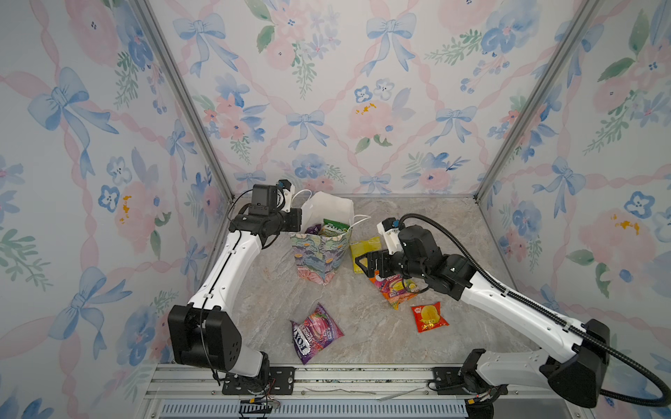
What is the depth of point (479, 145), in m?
1.064
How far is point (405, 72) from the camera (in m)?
0.859
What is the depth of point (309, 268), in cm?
92.5
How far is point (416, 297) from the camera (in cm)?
91.3
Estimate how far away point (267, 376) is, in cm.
69.2
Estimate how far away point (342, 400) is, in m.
0.732
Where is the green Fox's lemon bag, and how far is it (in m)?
(330, 227), 0.962 m
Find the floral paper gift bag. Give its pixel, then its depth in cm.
(318, 258), 84.6 cm
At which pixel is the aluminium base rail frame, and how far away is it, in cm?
(317, 392), 74.1 cm
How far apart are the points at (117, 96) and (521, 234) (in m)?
1.324
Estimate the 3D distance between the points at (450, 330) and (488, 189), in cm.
68.9
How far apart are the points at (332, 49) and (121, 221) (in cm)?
75.8
